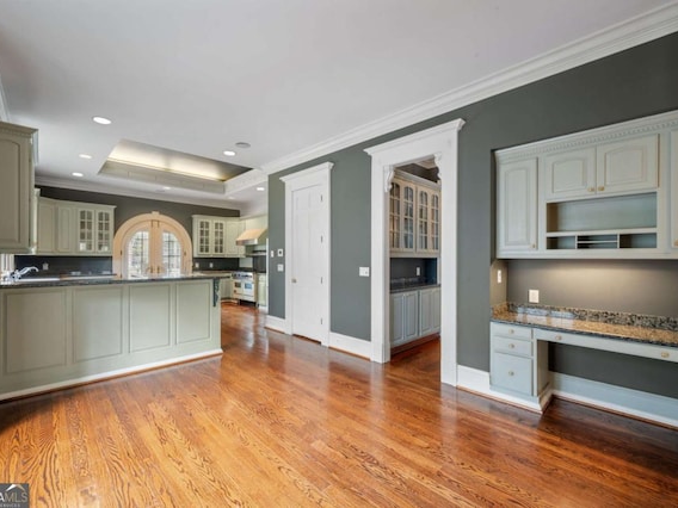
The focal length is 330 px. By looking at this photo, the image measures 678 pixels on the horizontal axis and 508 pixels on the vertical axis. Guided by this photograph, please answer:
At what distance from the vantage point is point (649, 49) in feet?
7.77

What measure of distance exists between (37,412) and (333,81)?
3.85 m

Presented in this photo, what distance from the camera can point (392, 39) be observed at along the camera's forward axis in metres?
2.51

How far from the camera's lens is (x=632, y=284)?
2.72 m

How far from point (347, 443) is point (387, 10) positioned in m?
2.99

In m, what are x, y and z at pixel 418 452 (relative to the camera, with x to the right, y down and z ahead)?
(0.53, 1.33, 2.21)

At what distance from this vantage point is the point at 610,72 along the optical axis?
8.30ft

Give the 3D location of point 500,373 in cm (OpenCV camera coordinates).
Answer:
(145, 108, 296)

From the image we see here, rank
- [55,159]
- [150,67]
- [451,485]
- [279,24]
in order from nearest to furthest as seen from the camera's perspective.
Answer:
1. [451,485]
2. [279,24]
3. [150,67]
4. [55,159]

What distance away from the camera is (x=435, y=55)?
270 centimetres

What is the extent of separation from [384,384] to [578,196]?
7.98 ft

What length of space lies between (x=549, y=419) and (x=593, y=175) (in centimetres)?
197

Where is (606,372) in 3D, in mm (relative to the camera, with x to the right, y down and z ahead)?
(2262, 1004, 2798)

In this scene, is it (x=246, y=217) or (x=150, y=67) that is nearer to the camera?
(x=150, y=67)

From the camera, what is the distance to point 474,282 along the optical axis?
3217mm

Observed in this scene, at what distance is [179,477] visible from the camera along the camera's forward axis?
196 centimetres

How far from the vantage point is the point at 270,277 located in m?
5.91

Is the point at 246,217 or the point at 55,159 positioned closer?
the point at 55,159

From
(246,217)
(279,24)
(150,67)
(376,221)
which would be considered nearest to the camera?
(279,24)

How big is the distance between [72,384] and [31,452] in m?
1.26

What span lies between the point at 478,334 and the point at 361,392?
126 centimetres

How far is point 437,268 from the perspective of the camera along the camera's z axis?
5.69m

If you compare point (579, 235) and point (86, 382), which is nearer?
point (579, 235)
